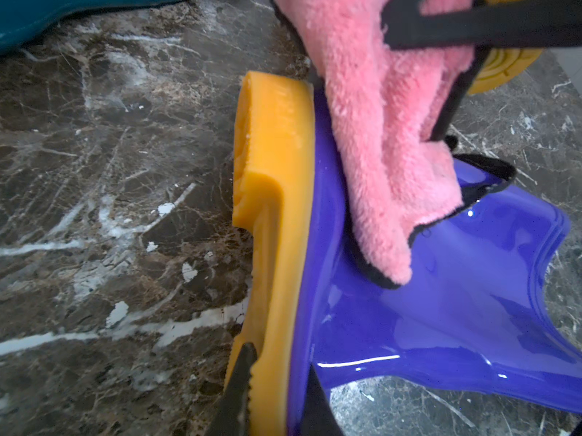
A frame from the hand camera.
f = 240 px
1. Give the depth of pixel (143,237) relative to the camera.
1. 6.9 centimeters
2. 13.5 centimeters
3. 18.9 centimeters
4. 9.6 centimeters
2
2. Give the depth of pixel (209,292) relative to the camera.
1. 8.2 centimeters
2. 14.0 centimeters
2
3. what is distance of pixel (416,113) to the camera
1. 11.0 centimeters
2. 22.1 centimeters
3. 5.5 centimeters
1
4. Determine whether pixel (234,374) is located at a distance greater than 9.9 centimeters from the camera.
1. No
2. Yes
1
